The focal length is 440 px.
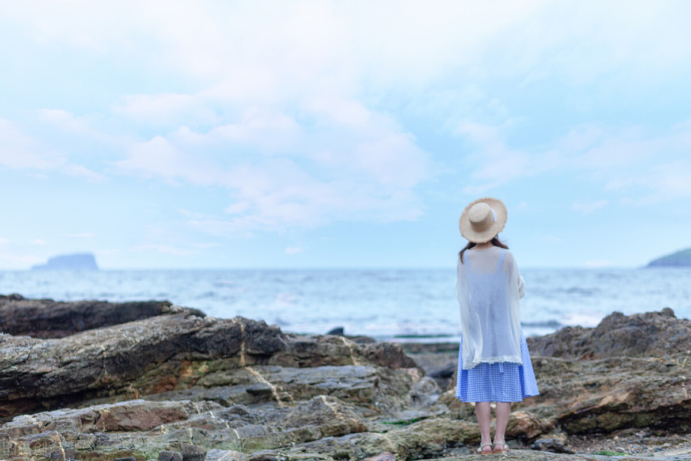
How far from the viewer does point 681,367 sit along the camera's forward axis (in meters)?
5.08

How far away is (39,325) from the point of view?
302 inches

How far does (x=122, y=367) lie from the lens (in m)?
5.31

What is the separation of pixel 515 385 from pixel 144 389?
439 cm

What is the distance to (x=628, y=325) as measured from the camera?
6.67 meters

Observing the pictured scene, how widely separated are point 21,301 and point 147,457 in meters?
6.74

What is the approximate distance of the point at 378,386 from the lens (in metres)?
6.70

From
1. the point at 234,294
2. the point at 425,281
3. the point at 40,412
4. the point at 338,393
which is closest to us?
the point at 40,412

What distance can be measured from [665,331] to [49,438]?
722 centimetres

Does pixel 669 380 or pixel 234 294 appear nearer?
pixel 669 380

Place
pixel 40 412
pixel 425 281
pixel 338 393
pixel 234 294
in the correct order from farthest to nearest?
pixel 425 281 → pixel 234 294 → pixel 338 393 → pixel 40 412

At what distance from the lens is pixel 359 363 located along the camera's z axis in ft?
24.0

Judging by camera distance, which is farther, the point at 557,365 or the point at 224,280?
the point at 224,280

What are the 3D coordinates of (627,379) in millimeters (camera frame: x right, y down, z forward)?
(3360, 1771, 5184)

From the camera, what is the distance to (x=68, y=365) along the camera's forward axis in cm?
493

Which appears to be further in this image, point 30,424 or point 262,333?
point 262,333

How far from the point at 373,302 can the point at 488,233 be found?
29.6 m

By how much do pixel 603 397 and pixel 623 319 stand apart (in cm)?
253

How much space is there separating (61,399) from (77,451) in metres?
2.06

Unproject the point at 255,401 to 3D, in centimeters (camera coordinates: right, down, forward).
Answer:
(-119, 227, 580)

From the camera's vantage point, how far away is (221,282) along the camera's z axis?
168ft

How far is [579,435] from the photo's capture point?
16.1 feet

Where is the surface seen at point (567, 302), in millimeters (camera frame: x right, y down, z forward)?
(15827, 5152, 31062)
